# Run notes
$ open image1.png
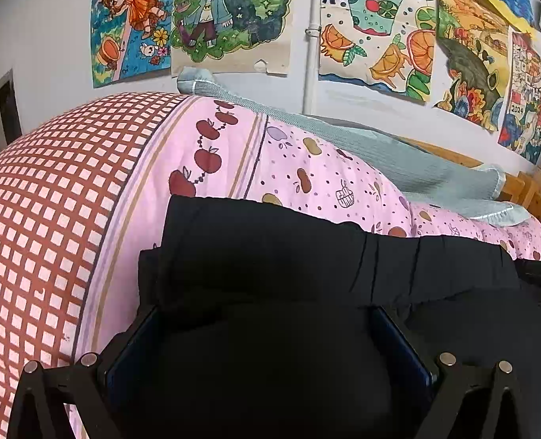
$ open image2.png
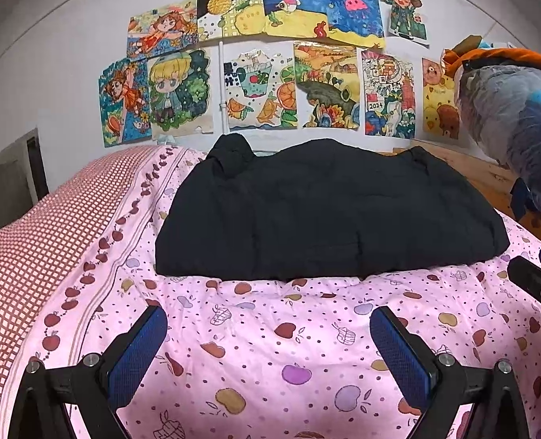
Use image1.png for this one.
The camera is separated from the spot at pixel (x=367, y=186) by 22.5 cm.
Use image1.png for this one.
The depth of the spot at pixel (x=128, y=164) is 10.8 cm.
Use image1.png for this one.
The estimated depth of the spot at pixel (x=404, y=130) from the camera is 48.1 cm.
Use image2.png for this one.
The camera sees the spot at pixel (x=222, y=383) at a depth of 13.7 cm.
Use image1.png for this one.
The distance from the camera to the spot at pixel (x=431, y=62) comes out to 37.1 cm.
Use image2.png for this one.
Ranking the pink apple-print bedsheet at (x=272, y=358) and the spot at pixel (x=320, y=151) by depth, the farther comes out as the spot at pixel (x=320, y=151).
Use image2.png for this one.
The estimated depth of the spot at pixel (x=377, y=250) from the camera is 26.7 cm.
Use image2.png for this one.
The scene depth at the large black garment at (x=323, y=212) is 27.8 cm.
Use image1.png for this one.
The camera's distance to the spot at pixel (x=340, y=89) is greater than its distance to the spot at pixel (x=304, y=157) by 25.5 cm.
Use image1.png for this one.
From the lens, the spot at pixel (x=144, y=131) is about 12.5 cm away.
